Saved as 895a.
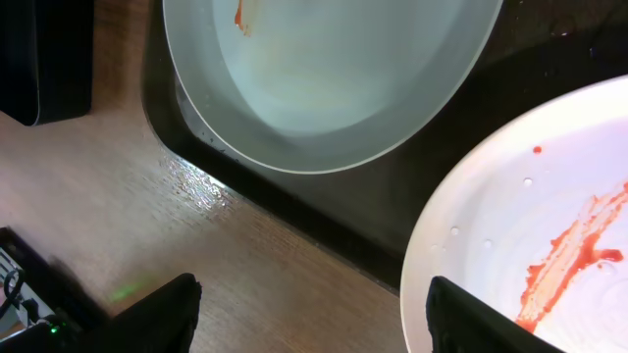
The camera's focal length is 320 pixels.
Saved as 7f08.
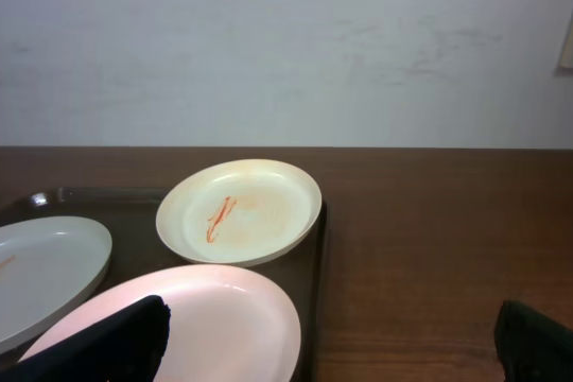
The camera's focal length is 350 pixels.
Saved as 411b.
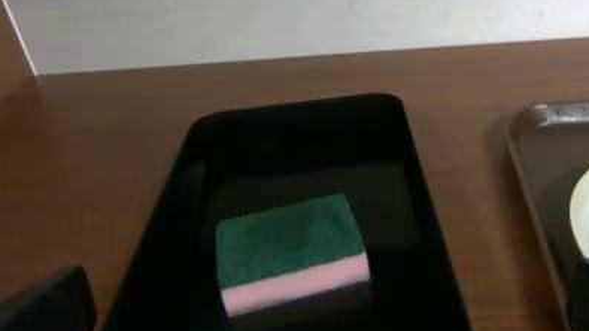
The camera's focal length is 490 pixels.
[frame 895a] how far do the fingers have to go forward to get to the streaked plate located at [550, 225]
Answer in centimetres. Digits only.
4.6
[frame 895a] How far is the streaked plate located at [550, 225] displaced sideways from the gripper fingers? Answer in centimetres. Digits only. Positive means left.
-10.5
